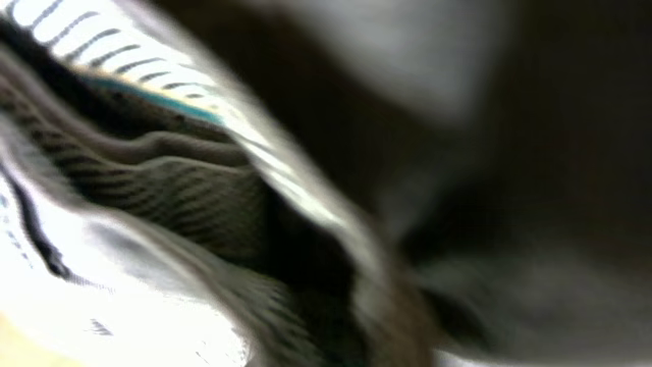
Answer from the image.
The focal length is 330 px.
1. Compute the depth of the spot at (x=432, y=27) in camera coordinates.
6.8 centimetres
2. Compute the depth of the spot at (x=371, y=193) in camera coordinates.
9.2 centimetres
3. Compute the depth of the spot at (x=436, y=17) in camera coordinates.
6.6 centimetres
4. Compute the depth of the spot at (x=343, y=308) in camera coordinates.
7.8 centimetres
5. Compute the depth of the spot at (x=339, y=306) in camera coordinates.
8.0 centimetres
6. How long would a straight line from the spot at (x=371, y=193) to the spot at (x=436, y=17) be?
4.5 centimetres
